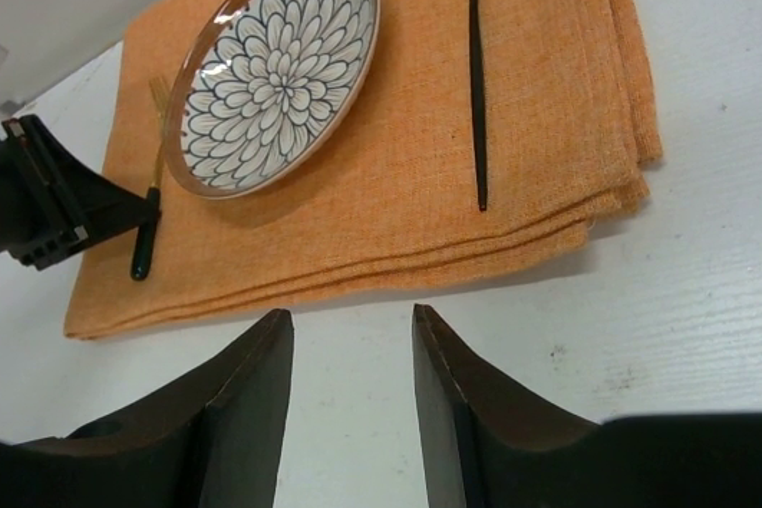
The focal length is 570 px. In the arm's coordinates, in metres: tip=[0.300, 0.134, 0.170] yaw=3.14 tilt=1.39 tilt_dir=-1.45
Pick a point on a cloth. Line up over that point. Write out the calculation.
Cloth: pixel (376, 213)
Where the gripper would land: (544, 410)
Gap right in the image ≈ -0.073 m
Gap up in the image ≈ 0.117 m
Image right, in the arm's axes = (cos(yaw), sin(yaw)) = (cos(3.14), sin(3.14)) = (-1.000, 0.002)
Image up, in the arm's axes = (-sin(yaw), cos(yaw)) = (-0.002, -1.000)
Move = gap right × image right + gap up × image up = -0.073 × (-1.000, 0.002) + 0.117 × (-0.002, -1.000) = (0.073, -0.117) m
Target = tip + move = (0.300, 0.134) + (0.073, -0.117) = (0.373, 0.017) m
Length of the move = √(0.073² + (-0.117)²) = 0.138 m
Lined up already (within 0.02 m)? 0.138 ≥ 0.02, so no
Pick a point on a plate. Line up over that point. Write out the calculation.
Plate: pixel (271, 76)
Where the gripper would land: (544, 410)
Gap right in the image ≈ -0.161 m
Gap up in the image ≈ 0.266 m
Image right, in the arm's axes = (cos(yaw), sin(yaw)) = (cos(3.14), sin(3.14)) = (-1.000, 0.002)
Image up, in the arm's axes = (-sin(yaw), cos(yaw)) = (-0.002, -1.000)
Move = gap right × image right + gap up × image up = -0.161 × (-1.000, 0.002) + 0.266 × (-0.002, -1.000) = (0.160, -0.266) m
Target = tip + move = (0.300, 0.134) + (0.160, -0.266) = (0.460, -0.132) m
Length of the move = √(0.160² + (-0.266)²) = 0.310 m
Lined up already (within 0.02 m)? 0.310 ≥ 0.02, so no
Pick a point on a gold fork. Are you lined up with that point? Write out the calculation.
Gold fork: pixel (141, 267)
Where the gripper would land: (544, 410)
Gap right in the image ≈ -0.287 m
Gap up in the image ≈ 0.139 m
Image right, in the arm's axes = (cos(yaw), sin(yaw)) = (cos(3.14), sin(3.14)) = (-1.000, 0.002)
Image up, in the arm's axes = (-sin(yaw), cos(yaw)) = (-0.002, -1.000)
Move = gap right × image right + gap up × image up = -0.287 × (-1.000, 0.002) + 0.139 × (-0.002, -1.000) = (0.287, -0.140) m
Target = tip + move = (0.300, 0.134) + (0.287, -0.140) = (0.587, -0.006) m
Length of the move = √(0.287² + (-0.140)²) = 0.319 m
Lined up (within 0.02 m)? 0.319 ≥ 0.02, so no
